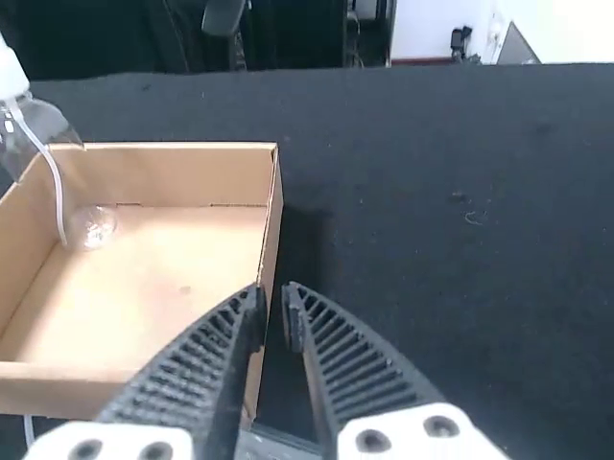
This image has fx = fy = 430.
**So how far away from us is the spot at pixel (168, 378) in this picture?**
9.3 cm

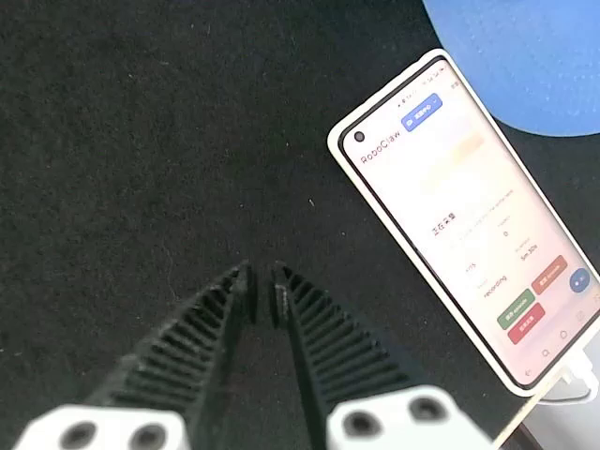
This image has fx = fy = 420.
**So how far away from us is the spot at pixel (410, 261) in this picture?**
20.1 cm

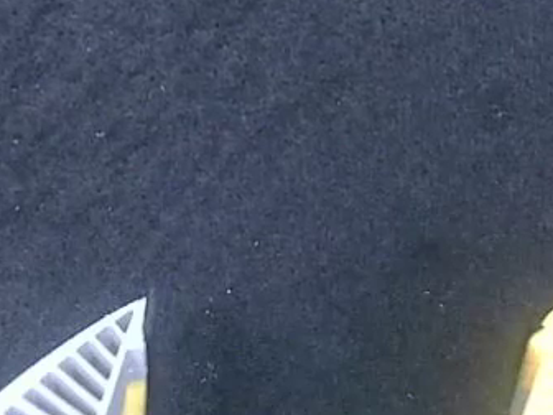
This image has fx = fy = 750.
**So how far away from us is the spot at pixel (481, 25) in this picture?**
20.3 cm

